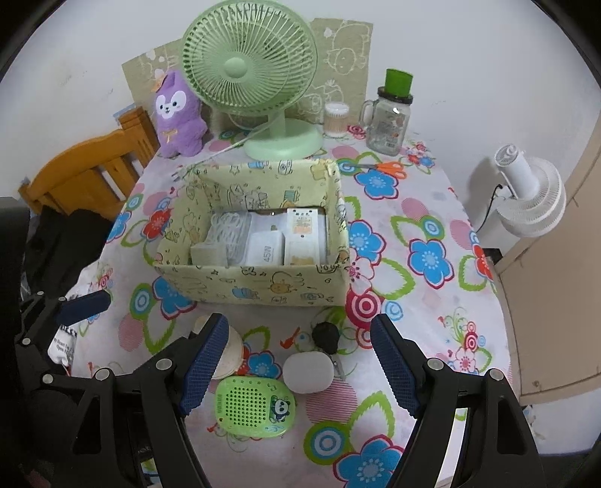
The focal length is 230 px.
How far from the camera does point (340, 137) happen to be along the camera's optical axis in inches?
19.07

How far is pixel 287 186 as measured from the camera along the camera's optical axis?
0.304 m

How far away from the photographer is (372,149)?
45.5cm

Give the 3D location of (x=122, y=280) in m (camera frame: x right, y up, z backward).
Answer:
(-0.302, -0.040, -0.310)

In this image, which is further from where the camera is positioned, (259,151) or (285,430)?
(259,151)

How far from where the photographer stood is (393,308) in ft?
0.908

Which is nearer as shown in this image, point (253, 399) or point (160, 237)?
point (253, 399)

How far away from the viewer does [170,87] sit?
0.361 meters

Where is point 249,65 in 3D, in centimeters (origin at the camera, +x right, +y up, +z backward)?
(-6.8, 26.2, -23.1)

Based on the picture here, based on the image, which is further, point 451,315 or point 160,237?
point 160,237

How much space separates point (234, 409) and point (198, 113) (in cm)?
56.8

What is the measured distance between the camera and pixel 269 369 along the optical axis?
24.5 centimetres

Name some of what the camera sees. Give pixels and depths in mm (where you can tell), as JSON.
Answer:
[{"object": "green perforated panda case", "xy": [249, 407], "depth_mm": 214}, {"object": "pale yellow patterned box", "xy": [247, 281], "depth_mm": 213}, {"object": "white fan", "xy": [529, 191]}, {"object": "white rounded case", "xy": [307, 371], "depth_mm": 229}, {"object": "green desk fan", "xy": [249, 71], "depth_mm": 241}, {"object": "black key fob", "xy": [326, 335], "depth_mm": 260}]

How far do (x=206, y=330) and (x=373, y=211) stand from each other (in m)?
0.328

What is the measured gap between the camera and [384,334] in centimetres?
9.7

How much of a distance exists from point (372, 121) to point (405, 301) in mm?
364

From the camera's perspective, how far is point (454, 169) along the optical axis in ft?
2.013

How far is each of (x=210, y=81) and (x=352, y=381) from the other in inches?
17.87
